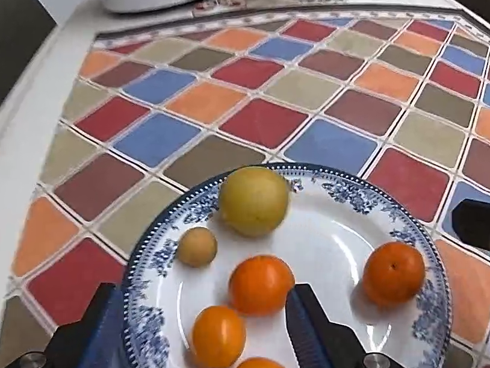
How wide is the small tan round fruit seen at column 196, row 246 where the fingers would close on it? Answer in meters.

0.026 m

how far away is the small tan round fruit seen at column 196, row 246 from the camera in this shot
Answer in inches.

9.6 in

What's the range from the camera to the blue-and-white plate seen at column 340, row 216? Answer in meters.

0.265 m

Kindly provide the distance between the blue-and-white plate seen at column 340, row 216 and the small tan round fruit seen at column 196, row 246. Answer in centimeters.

11.1 cm

